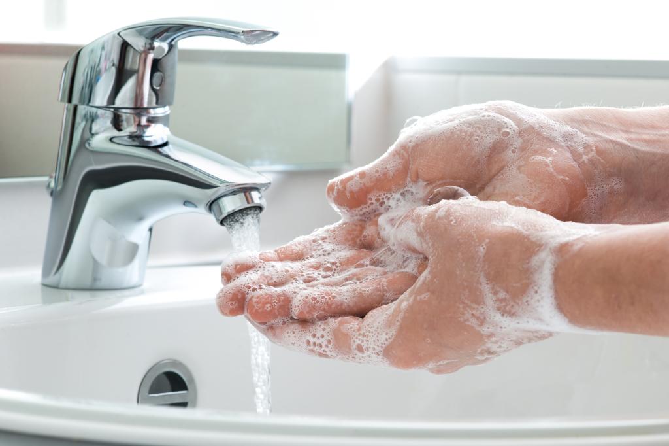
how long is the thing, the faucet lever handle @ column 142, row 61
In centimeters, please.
11.3
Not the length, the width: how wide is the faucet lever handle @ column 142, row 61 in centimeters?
4.3
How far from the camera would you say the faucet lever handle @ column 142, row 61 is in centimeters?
61.7
